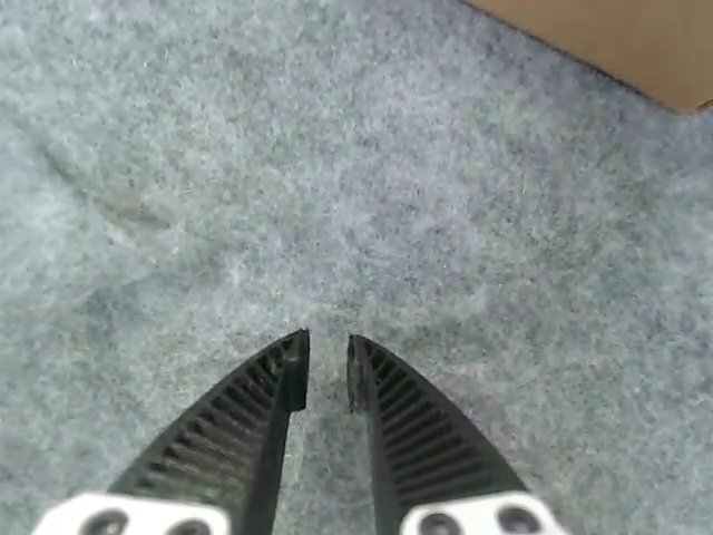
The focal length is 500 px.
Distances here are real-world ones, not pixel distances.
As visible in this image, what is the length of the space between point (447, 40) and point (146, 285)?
0.11 m

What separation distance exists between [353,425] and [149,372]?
2.29 inches

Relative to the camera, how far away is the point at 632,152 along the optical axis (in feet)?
0.51

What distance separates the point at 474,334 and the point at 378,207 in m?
0.05

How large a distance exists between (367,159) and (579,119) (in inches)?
2.64

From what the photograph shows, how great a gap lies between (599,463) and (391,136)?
4.51 inches

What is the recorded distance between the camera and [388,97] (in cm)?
15.1

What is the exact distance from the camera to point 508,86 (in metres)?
0.15

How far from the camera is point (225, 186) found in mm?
145

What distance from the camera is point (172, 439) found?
3.63 inches

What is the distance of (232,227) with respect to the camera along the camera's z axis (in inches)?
5.68

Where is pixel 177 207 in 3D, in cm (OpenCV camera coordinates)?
(-5.4, -1.7, 14.3)

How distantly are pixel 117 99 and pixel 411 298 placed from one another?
101 mm

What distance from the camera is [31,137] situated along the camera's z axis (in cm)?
13.8

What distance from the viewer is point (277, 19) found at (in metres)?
0.15

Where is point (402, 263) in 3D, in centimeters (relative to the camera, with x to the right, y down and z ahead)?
(1.0, -0.2, 14.6)

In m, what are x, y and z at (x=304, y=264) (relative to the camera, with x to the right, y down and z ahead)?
(-0.018, -0.001, 0.145)

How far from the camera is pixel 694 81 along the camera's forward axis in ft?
0.47
